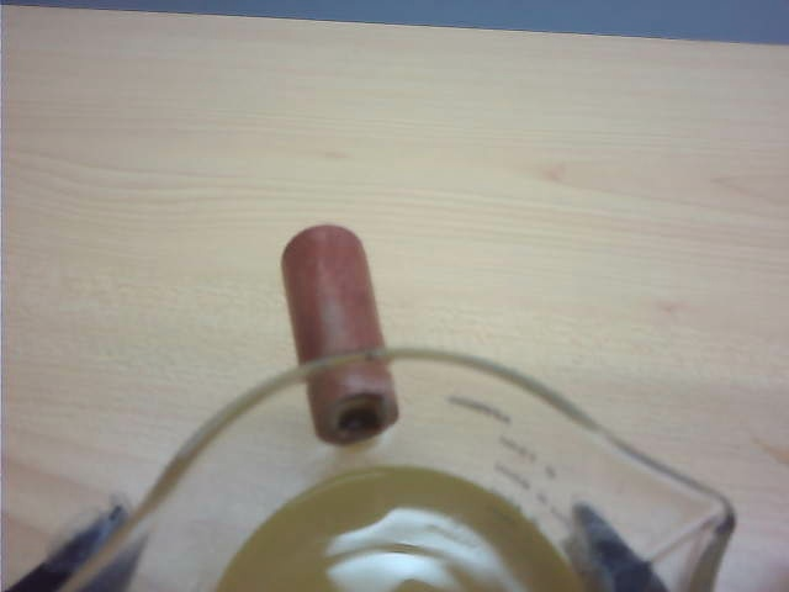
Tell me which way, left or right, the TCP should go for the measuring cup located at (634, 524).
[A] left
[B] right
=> B
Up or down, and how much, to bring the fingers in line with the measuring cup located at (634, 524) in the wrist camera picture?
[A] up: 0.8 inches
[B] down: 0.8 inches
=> B
